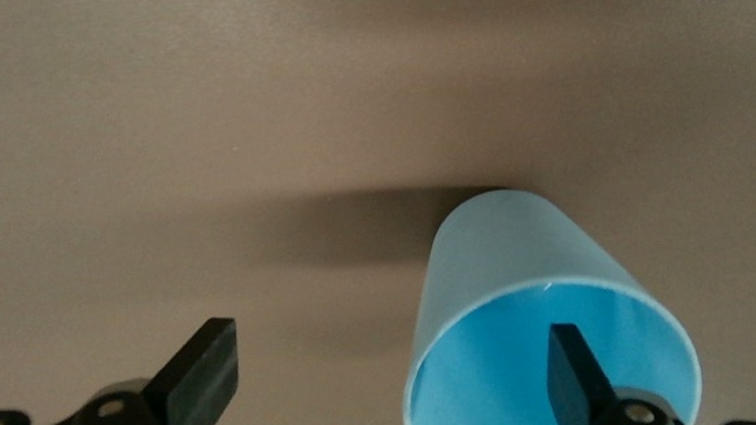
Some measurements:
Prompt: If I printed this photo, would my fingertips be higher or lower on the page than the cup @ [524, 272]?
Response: lower

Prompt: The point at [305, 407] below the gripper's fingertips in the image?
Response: yes

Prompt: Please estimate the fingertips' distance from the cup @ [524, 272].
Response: 5.5 cm

